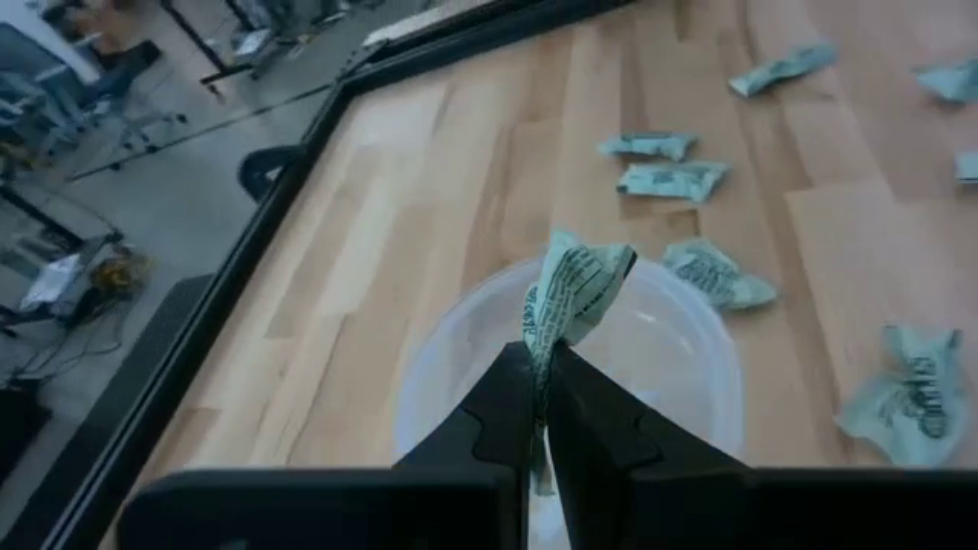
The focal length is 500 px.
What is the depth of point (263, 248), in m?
0.441
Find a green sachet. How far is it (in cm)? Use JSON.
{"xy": [738, 291], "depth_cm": 23.3}
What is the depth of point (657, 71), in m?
0.372
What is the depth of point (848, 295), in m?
0.213
